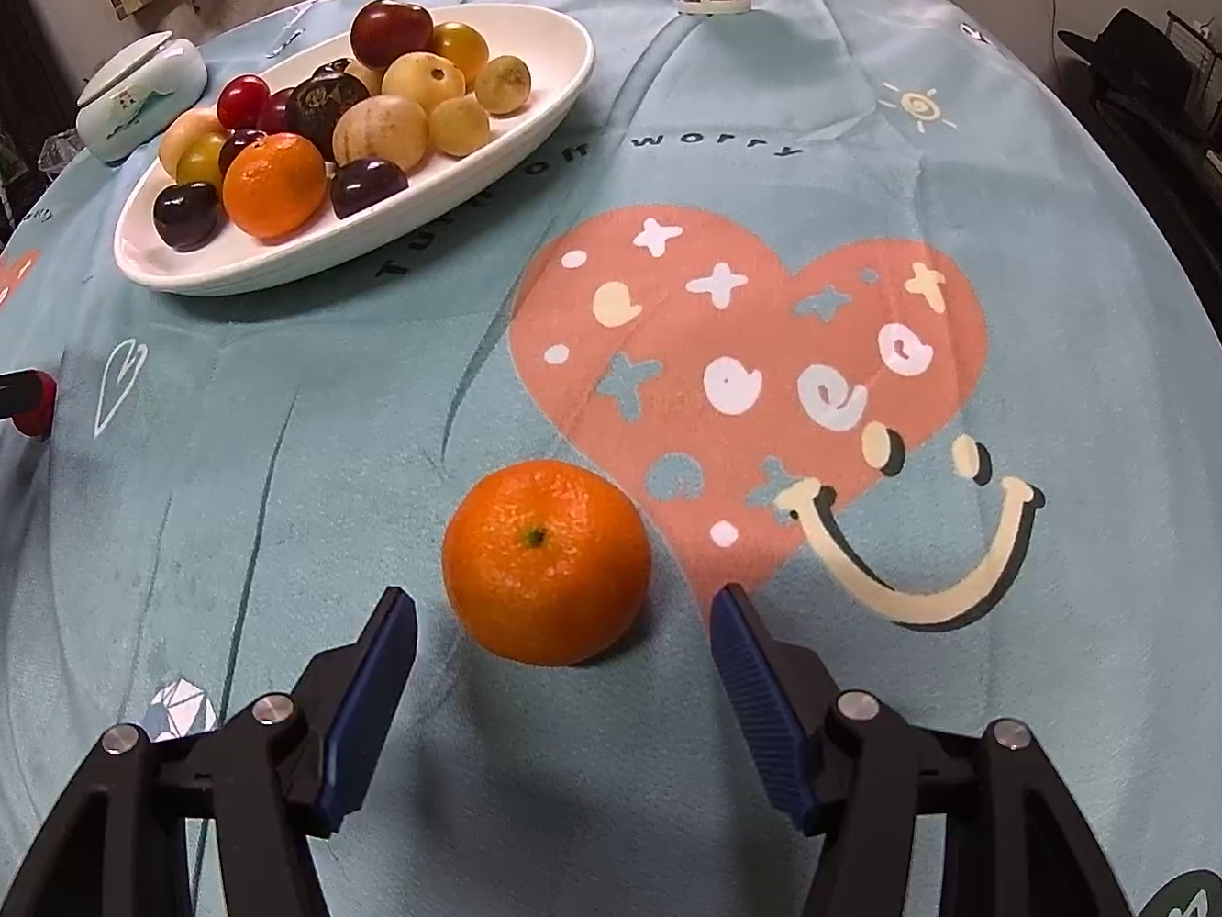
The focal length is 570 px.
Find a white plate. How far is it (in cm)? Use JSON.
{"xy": [556, 45], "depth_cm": 22.8}
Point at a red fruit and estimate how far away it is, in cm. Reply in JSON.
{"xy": [240, 104], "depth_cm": 21.5}
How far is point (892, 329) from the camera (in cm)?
15.0
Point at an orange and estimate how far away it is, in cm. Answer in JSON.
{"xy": [546, 551], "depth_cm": 10.5}
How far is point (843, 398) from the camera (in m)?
0.144
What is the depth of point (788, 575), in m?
0.126
